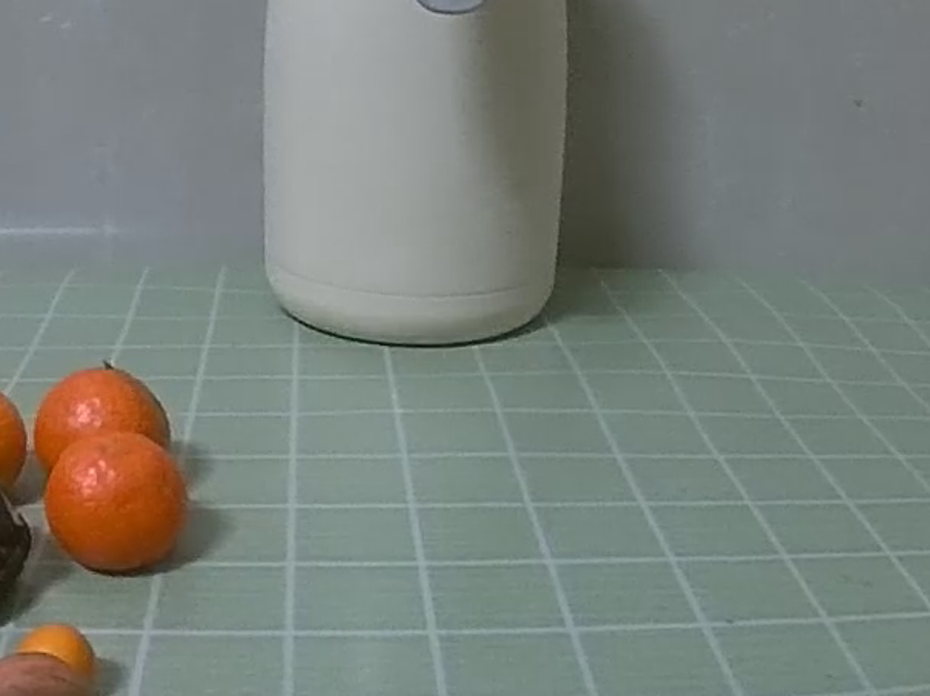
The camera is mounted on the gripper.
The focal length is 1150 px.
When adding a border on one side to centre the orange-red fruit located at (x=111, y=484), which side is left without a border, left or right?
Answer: Right.
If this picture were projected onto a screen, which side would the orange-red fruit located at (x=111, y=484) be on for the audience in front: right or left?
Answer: Left.
